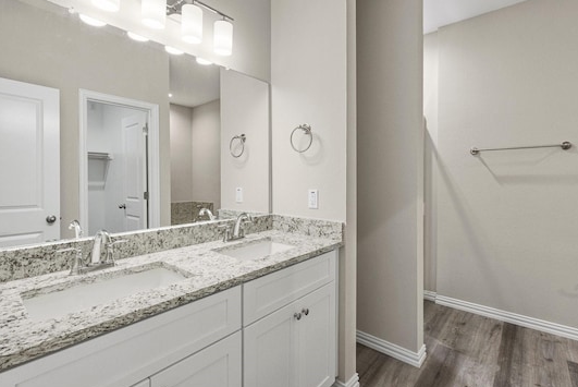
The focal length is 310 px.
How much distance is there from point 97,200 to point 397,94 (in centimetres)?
185

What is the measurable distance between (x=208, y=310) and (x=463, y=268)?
2.54 m

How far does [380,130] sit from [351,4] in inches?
32.5

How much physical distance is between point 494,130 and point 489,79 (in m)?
0.44

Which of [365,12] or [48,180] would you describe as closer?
[48,180]

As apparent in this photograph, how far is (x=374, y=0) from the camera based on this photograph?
213 centimetres

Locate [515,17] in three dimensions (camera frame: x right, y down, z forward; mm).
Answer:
(1840, -1428, 2428)

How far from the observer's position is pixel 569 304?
2.32m

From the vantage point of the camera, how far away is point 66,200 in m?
1.22

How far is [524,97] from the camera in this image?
241cm

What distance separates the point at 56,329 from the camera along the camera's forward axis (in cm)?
74

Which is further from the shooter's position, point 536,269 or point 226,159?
point 536,269

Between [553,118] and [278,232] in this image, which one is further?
[553,118]

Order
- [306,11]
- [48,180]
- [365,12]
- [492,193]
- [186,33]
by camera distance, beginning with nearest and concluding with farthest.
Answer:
[48,180]
[186,33]
[306,11]
[365,12]
[492,193]

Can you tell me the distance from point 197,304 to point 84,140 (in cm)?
83

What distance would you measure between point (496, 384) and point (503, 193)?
1.44 meters

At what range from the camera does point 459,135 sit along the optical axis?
274 cm

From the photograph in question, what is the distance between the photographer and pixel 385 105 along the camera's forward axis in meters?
2.11

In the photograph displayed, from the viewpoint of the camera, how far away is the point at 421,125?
1.99 m

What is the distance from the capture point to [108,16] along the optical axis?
4.19 feet

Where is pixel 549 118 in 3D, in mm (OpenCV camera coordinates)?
(1995, -580, 2324)

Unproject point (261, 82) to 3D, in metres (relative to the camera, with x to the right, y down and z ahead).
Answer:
(-0.18, -0.74, 1.99)

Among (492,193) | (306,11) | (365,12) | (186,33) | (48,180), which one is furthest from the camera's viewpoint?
(492,193)
